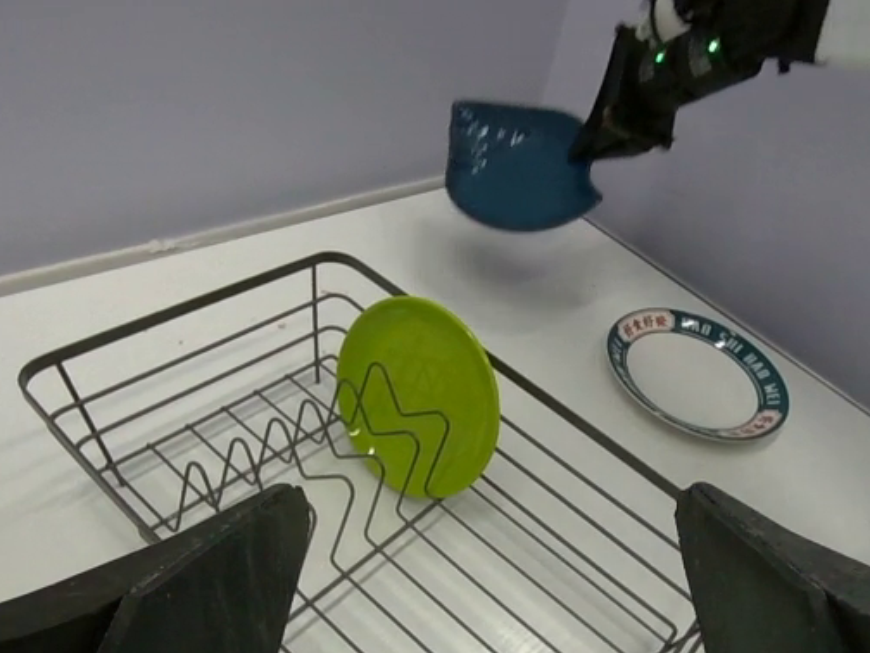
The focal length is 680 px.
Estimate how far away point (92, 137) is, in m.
0.574
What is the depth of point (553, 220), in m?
0.675
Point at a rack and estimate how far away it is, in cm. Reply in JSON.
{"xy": [496, 640], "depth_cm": 44.7}
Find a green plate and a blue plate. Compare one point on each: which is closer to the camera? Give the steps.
Green plate: at (406, 339), depth ≈ 48.6 cm
Blue plate: at (515, 182), depth ≈ 66.2 cm
Depths: 48.6 < 66.2
Answer: green plate
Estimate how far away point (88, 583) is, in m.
0.089
